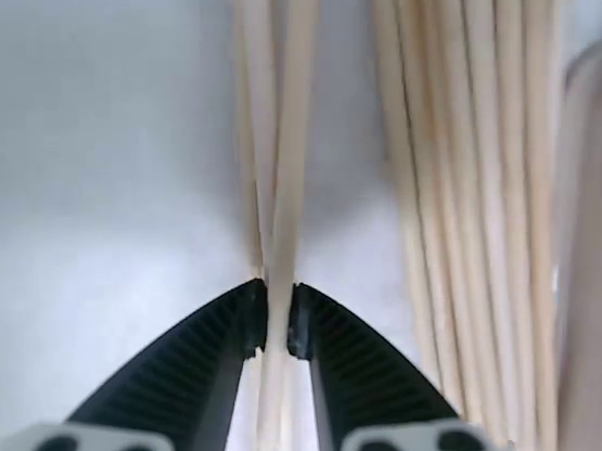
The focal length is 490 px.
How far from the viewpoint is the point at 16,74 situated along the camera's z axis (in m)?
0.12

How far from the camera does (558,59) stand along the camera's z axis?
12.8 centimetres

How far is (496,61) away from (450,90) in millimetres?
14

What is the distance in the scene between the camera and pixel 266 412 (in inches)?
5.73

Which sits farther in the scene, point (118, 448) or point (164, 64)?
point (164, 64)

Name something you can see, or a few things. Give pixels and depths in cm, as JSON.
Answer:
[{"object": "loose chopsticks", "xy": [460, 150], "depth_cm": 13.4}]

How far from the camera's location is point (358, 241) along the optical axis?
0.14m

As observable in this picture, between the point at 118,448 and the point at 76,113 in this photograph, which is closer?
the point at 118,448

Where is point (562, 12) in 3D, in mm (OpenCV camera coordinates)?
(66, -54, 124)

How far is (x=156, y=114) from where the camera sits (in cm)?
12.5

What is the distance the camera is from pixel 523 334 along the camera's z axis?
0.15 metres

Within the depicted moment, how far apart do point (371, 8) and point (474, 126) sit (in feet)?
0.14

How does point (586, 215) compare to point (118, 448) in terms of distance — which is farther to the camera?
point (586, 215)

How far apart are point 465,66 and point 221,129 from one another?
2.58 inches

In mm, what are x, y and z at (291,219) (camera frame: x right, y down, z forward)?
(-3, -2, 134)

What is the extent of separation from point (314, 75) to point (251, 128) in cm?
2.1

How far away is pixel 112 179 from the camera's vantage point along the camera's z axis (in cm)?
13.0

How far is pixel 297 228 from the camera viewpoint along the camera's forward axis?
13.6 centimetres
